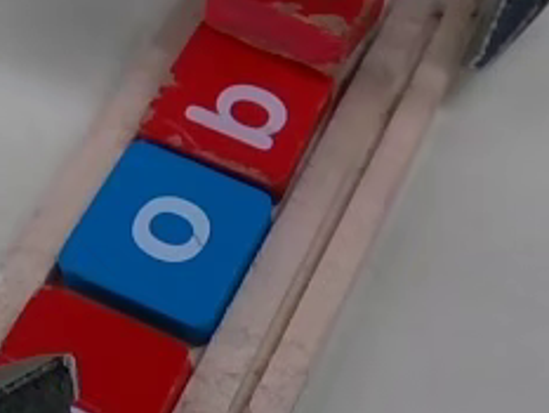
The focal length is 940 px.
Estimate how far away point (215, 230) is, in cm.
16.9
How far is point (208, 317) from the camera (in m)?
0.16
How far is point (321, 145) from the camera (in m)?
0.18
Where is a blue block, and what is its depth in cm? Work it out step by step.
Position in the image: (163, 241)
Edges: (90, 204), (244, 274)
Size in the image = √((244 - 90)² + (274 - 204)²) = 169 px
Real size ≈ 3.1 cm
Distance from the camera = focal length · real size / size in the image = 940 · 3.1 / 169 = 17.2 cm
